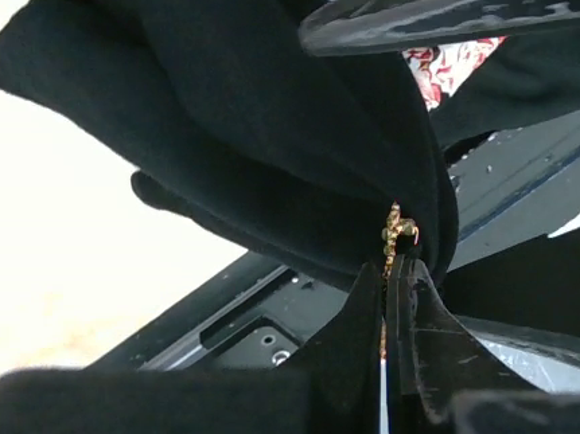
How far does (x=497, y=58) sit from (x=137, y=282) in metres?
0.270

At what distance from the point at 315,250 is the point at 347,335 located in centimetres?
7.5

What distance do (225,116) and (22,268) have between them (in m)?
0.255

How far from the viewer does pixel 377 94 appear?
0.521 feet

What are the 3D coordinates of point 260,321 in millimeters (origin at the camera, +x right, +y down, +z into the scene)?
(-19, 76, 434)

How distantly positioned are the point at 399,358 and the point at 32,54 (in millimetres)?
163

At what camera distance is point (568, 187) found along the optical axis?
414mm

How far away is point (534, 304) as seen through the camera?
15.4 centimetres

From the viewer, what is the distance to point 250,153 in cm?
16.9

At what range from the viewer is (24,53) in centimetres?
19.9

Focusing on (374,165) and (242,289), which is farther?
(242,289)

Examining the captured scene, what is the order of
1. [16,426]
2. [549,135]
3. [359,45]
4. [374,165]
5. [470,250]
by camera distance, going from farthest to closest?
[470,250]
[549,135]
[374,165]
[359,45]
[16,426]

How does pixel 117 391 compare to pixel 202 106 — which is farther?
pixel 202 106

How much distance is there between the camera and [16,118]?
1.062 ft

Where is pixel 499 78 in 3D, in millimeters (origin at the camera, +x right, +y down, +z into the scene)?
(134, -89, 353)

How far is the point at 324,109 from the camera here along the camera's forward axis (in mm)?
154

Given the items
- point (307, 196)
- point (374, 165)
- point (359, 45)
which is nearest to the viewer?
point (359, 45)

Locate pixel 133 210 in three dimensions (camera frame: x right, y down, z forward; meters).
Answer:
(-0.090, -0.004, 0.367)

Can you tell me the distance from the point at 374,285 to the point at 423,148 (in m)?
0.047

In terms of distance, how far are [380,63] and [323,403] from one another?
13.9 centimetres

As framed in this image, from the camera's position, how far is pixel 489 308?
160mm

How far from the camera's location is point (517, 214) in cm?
41.9

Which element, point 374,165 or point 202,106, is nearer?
point 374,165
